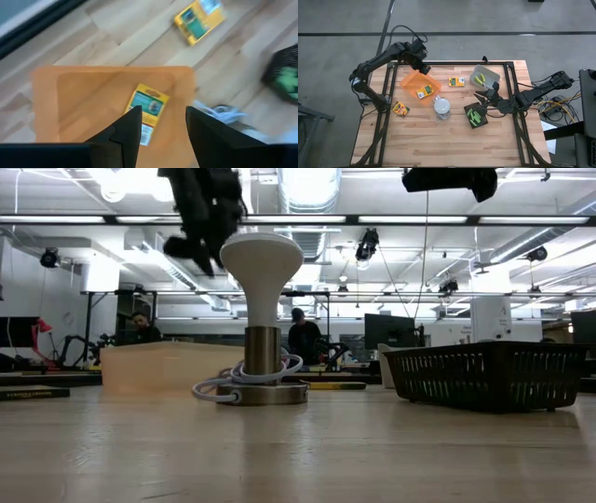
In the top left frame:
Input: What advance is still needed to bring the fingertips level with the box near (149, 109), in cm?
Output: In the gripper's forward direction, the gap from the tips to the box near (149, 109) measures 17.5cm.
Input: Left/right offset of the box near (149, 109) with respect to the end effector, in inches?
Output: The left/right displacement of the box near (149, 109) relative to the tool tip is 0.5in to the left.
